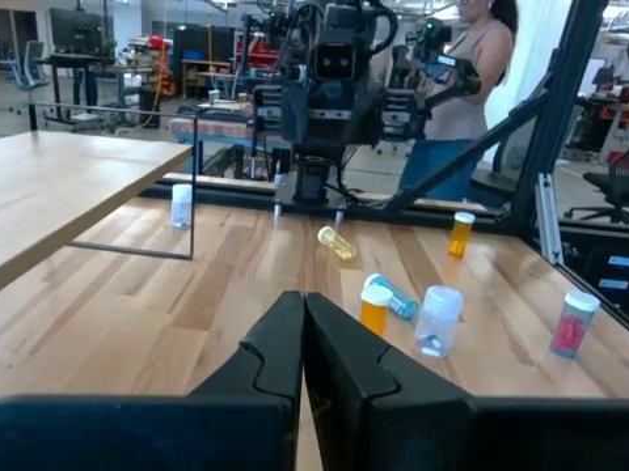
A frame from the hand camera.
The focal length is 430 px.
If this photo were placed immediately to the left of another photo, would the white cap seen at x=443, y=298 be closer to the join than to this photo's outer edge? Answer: Yes
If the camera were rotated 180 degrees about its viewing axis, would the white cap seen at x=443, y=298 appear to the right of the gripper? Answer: No
